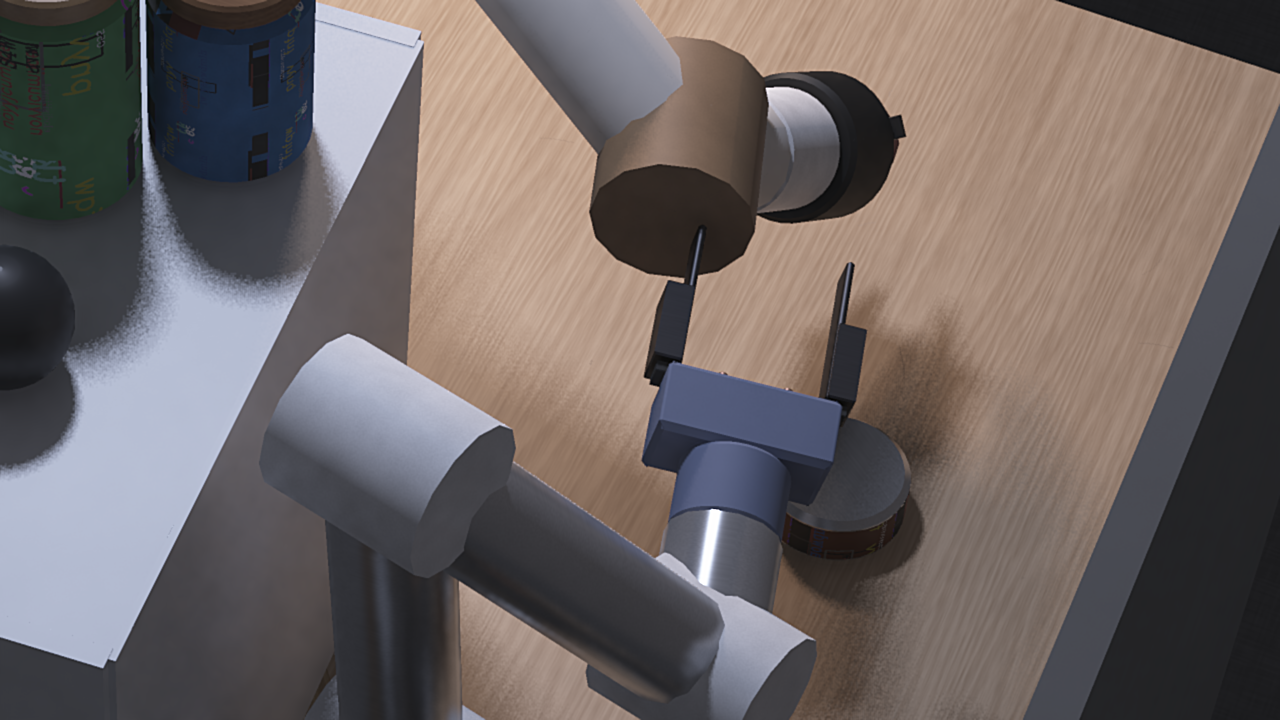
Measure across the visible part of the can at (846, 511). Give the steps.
Real size ~ 8.2 cm
Edge pixels: (815, 556), (895, 442)
Size in the image = sqrt((895 - 815)**2 + (556 - 442)**2) = 139 px
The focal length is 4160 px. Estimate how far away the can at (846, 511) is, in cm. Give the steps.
Distance from the camera = focal length * real size / size in the image = 4160 * 8.2 / 139 = 245.4 cm
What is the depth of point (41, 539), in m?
1.856
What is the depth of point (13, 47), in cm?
188.8
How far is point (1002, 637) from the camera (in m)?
2.335
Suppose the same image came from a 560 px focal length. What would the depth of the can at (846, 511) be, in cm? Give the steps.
Distance from the camera = focal length * real size / size in the image = 560 * 8.2 / 139 = 33.0 cm
